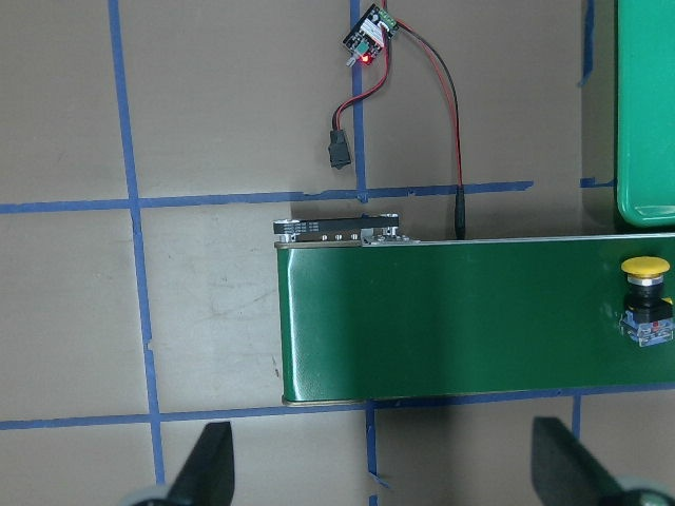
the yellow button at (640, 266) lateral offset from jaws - 27 cm to the right.
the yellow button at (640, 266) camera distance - 46 cm.
